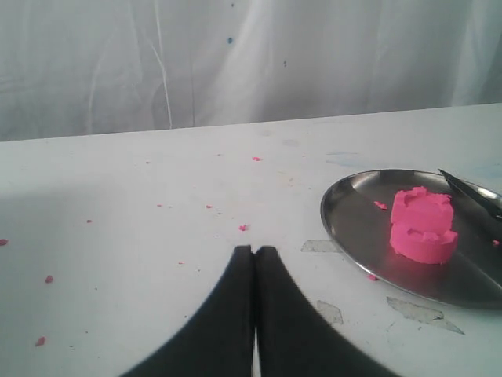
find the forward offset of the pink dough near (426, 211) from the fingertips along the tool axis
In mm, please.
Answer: about 276 millimetres
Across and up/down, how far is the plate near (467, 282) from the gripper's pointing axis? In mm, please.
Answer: 208 millimetres right and 160 millimetres down
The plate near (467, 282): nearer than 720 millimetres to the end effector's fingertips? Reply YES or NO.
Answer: YES
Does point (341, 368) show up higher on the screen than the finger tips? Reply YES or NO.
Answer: NO
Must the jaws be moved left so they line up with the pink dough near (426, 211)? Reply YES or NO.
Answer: NO
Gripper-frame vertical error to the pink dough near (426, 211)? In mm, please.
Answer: 116 millimetres down
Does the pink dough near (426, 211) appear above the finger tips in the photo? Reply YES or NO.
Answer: YES
